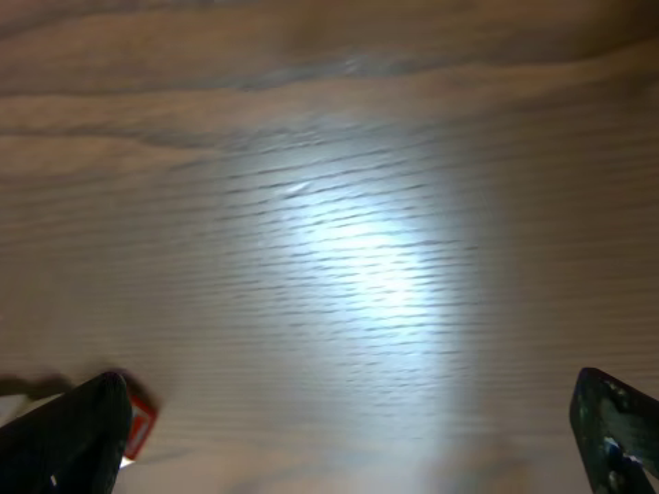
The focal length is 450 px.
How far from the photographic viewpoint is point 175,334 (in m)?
0.216

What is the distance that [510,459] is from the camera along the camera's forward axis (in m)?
0.229

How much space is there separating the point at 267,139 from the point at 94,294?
0.395ft

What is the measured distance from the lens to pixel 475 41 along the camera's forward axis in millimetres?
128

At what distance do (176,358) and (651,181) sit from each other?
0.707ft

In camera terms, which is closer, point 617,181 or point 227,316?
point 617,181

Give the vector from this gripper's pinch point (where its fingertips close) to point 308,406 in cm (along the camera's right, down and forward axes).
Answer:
(-1.3, 4.8, 13.6)

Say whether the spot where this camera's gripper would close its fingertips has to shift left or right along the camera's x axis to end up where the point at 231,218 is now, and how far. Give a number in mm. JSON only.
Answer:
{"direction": "left", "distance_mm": 41}

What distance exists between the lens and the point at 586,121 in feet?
0.443

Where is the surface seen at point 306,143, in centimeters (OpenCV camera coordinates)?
(-0.8, -3.6, 15.5)

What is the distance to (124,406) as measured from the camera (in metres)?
0.094

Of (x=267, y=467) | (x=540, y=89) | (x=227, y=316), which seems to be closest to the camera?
(x=540, y=89)

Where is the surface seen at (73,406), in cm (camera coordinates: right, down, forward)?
(-4.6, 2.9, 8.1)

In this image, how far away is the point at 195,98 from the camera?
152 millimetres

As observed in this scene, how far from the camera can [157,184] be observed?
0.568ft

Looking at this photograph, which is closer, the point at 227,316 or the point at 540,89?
the point at 540,89

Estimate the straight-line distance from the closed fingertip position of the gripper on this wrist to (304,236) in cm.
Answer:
9.0

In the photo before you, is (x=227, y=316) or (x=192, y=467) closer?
(x=227, y=316)

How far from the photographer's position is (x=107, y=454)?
0.285ft

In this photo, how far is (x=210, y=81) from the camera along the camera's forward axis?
0.484ft

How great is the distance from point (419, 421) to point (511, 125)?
0.153 metres

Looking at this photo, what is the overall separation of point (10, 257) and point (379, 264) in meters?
0.169

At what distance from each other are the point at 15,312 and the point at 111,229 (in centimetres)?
8.6

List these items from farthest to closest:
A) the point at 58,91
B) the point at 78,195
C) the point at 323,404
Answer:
the point at 323,404, the point at 78,195, the point at 58,91

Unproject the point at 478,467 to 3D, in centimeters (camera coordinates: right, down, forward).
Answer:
(8.0, 11.8, 23.6)

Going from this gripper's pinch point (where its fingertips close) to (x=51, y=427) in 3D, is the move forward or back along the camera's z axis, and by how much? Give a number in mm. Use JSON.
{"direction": "back", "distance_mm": 20}

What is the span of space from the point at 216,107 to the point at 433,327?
0.122 m
